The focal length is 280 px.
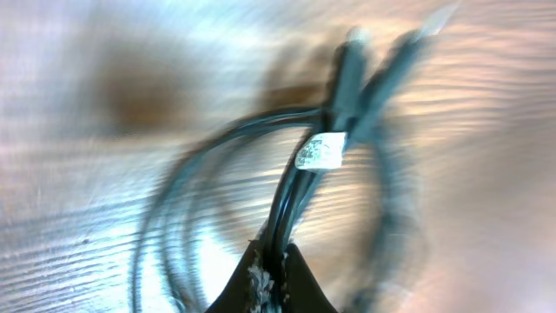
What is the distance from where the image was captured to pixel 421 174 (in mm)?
187

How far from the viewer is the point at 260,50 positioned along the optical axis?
124mm

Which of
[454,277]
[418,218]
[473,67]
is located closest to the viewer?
[473,67]

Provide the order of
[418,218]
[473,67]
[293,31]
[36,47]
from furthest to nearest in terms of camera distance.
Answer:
[418,218]
[473,67]
[293,31]
[36,47]

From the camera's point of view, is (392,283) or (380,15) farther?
(392,283)

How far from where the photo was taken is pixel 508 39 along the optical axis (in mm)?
182

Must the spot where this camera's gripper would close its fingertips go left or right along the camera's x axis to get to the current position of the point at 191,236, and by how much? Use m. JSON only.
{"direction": "left", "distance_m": 0.041}

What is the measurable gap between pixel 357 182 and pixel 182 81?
0.110 metres

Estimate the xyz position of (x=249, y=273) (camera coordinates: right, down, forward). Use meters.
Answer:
(-0.007, 0.029, 0.070)

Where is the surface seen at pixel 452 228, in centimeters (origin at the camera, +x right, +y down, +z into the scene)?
(13.5, 5.5, 21.7)

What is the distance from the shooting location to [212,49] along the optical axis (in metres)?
0.116

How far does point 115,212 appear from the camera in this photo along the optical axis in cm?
12.0

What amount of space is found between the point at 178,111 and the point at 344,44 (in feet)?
0.277

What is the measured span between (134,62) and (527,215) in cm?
33.3

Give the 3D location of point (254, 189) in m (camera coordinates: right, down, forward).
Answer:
(-0.012, 0.016, 0.142)

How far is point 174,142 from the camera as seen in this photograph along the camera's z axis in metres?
0.121

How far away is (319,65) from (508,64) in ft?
0.480

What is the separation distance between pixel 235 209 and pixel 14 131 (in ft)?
0.299

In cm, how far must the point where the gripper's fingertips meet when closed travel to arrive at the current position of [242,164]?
5.3

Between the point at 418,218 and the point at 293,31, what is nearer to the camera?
the point at 293,31

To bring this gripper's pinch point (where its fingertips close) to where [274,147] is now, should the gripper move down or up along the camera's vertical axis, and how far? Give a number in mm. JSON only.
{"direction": "up", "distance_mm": 38}

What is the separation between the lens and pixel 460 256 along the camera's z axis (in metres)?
0.234

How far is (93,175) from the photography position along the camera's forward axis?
0.113 meters

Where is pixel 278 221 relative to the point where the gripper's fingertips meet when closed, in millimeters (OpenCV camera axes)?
(1, -12, 2)

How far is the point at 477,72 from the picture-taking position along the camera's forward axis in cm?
18.0

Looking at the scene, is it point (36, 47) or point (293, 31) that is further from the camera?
point (293, 31)

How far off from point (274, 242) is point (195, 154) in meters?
0.056
